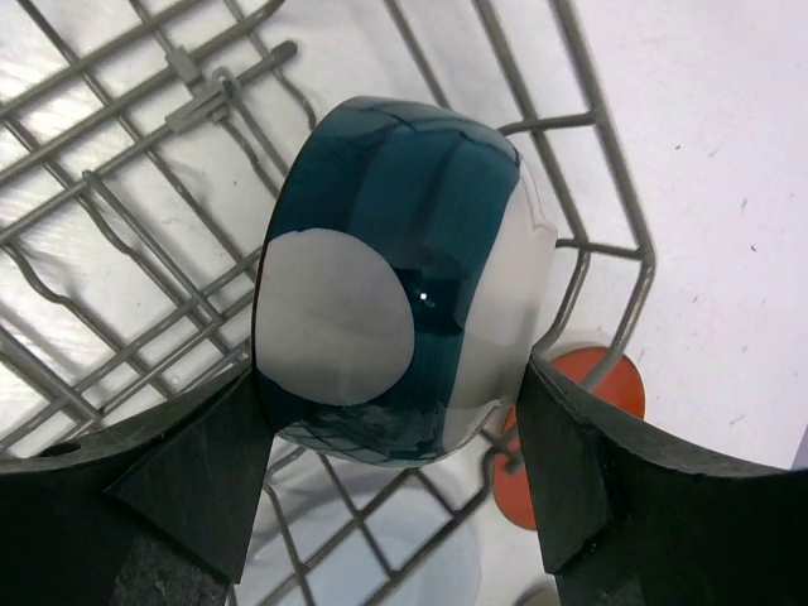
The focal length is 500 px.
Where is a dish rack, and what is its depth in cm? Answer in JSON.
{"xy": [73, 400], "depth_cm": 18.9}
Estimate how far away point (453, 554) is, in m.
0.284
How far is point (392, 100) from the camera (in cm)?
12.9
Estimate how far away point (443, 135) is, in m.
0.118
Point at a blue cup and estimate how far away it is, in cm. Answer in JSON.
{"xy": [410, 243], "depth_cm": 10.8}
